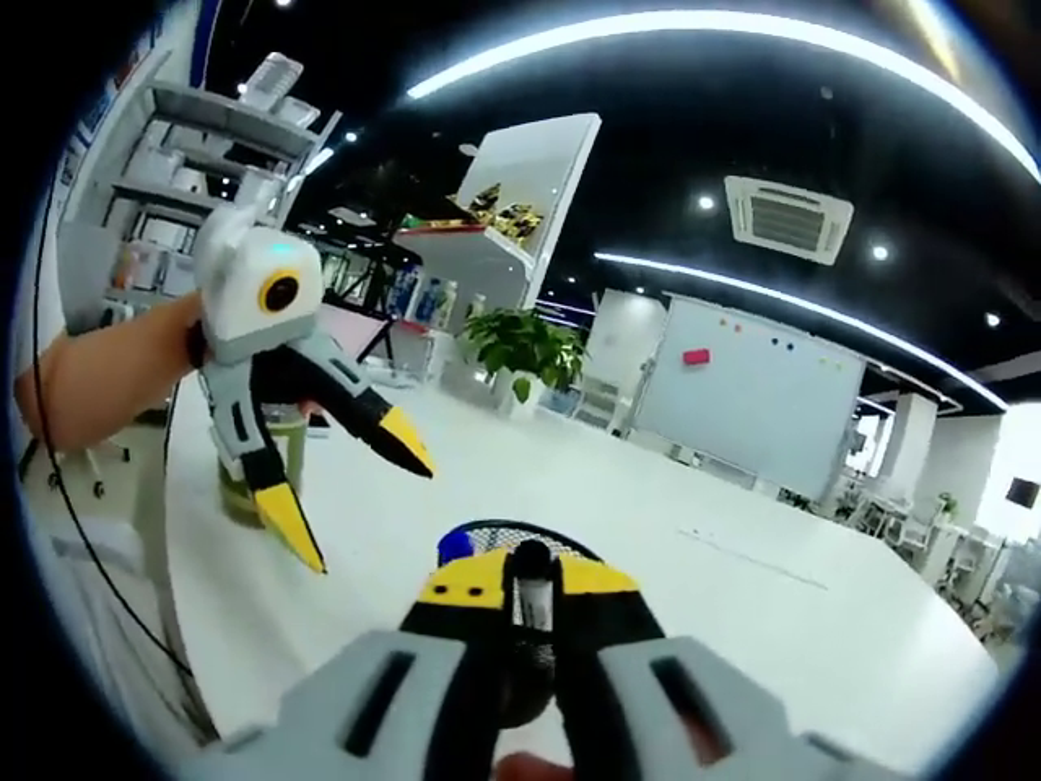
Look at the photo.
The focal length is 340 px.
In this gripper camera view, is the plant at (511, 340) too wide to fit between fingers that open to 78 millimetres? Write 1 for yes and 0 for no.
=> 1
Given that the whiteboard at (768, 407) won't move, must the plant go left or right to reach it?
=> right
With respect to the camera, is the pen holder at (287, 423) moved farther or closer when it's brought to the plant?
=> farther
